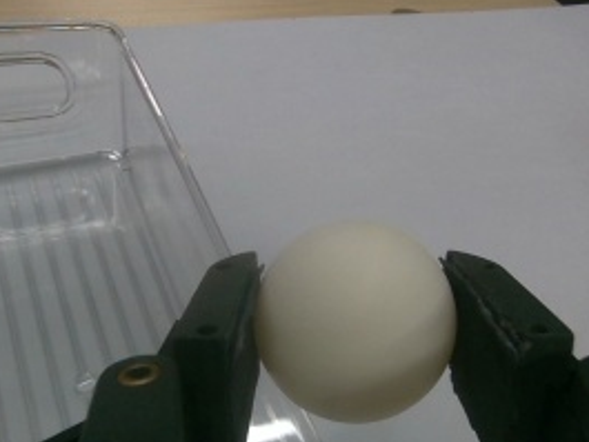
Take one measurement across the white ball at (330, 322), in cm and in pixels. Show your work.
Actual size ≈ 3.5 cm
Opposite edges: (256, 322), (454, 322)
Size in the image = 454 − 256 = 198 px
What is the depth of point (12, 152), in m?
0.235
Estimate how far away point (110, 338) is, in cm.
20.2
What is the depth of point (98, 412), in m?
0.061
